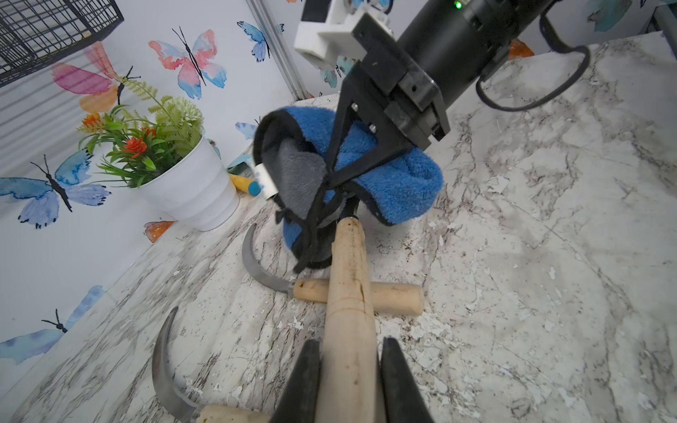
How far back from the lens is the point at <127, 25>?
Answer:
roughly 16.8in
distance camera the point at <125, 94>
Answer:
roughly 17.3in
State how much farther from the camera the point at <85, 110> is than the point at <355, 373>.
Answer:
roughly 12.9in
